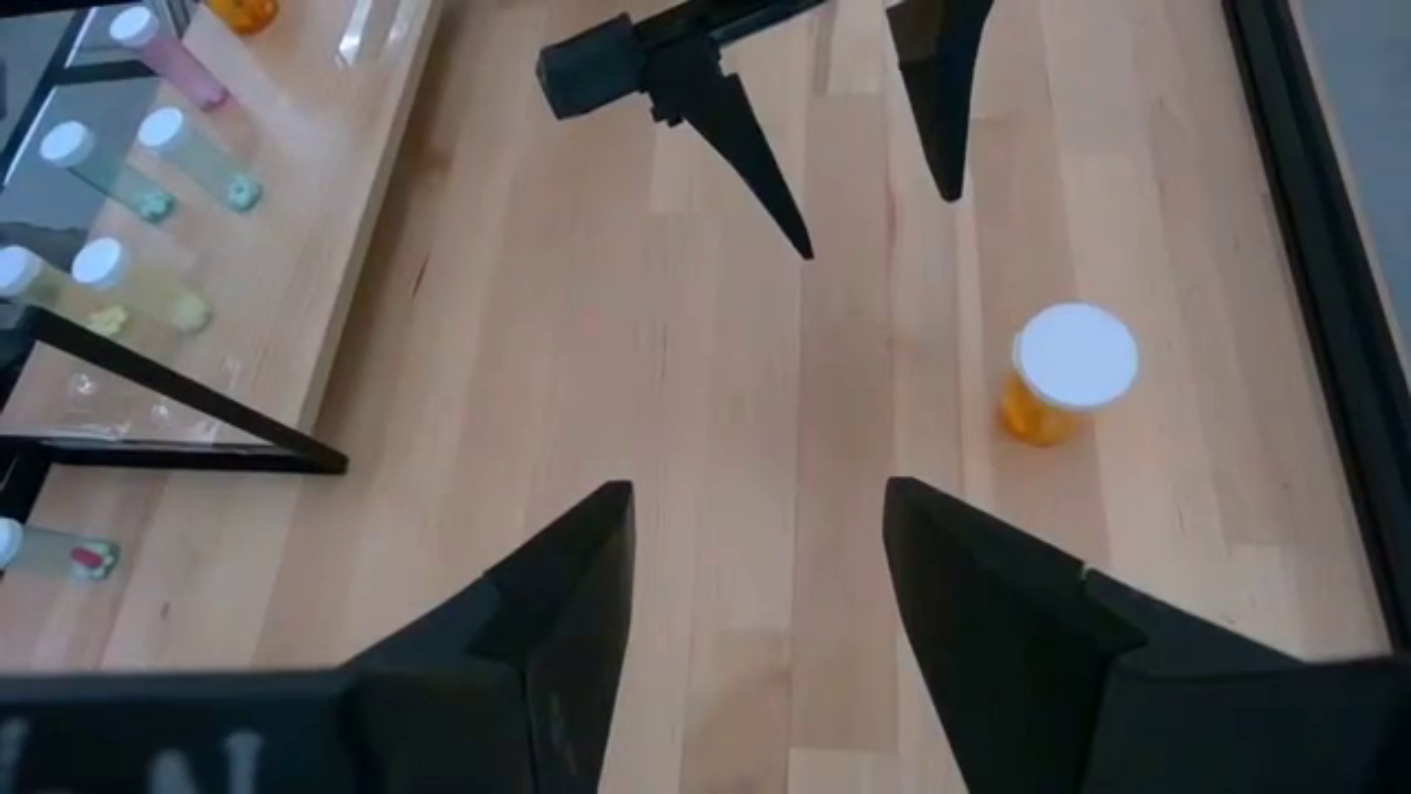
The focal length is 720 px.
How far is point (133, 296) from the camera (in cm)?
37.3
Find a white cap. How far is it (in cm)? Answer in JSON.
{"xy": [1074, 345], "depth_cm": 29.1}
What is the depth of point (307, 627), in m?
0.377
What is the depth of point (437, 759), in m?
0.042
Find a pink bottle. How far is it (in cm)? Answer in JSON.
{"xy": [203, 87], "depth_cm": 46.9}
